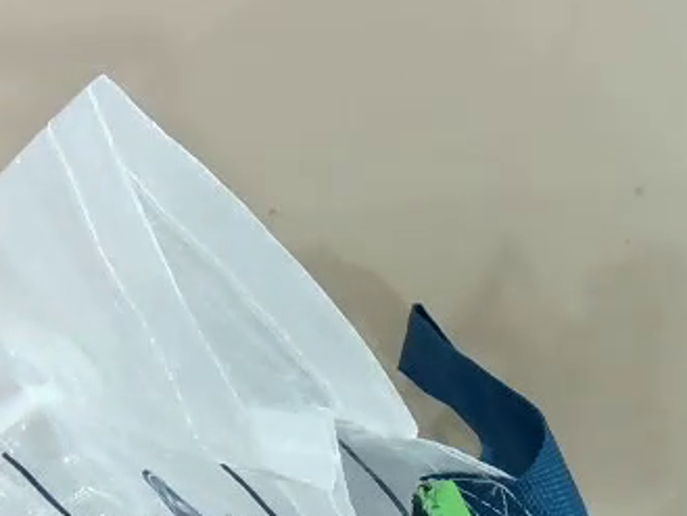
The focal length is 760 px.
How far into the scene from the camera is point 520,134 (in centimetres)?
36.7

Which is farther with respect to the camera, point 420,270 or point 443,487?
point 420,270

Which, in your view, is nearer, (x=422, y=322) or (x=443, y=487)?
(x=443, y=487)

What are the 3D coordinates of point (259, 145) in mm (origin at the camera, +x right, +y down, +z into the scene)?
(-37, -51, 340)

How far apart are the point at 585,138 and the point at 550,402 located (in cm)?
14.0

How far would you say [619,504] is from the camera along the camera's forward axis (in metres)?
0.424

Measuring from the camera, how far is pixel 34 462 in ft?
1.095

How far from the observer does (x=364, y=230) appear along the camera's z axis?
358 millimetres

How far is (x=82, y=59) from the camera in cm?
31.5

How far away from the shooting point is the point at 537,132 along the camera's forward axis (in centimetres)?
36.9

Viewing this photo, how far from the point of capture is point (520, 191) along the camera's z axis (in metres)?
0.373

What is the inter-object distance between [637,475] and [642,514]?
3.1cm

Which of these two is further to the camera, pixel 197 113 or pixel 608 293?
pixel 608 293

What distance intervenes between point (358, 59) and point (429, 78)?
3.5 centimetres

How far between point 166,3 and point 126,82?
40 mm

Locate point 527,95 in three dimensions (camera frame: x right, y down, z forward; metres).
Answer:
(0.092, -0.081, 0.365)

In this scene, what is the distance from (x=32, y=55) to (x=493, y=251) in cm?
23.8

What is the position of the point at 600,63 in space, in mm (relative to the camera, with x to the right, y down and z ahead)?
(135, -100, 371)

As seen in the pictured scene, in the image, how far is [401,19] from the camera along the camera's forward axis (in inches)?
13.54

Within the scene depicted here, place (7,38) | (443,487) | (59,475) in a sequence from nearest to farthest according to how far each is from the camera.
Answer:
(443,487) → (7,38) → (59,475)

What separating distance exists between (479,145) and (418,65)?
0.048 m

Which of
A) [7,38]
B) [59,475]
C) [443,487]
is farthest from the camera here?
[59,475]

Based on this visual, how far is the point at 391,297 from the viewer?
0.367 metres
